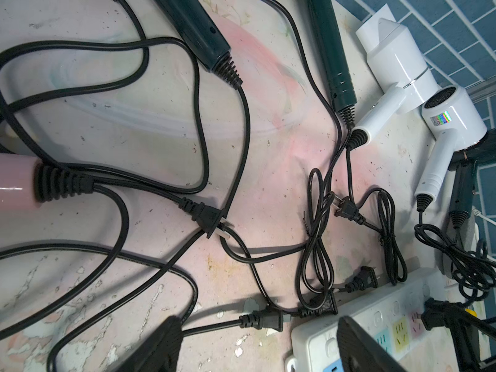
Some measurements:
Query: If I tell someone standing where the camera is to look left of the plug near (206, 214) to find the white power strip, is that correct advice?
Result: no
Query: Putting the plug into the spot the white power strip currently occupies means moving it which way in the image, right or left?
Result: right
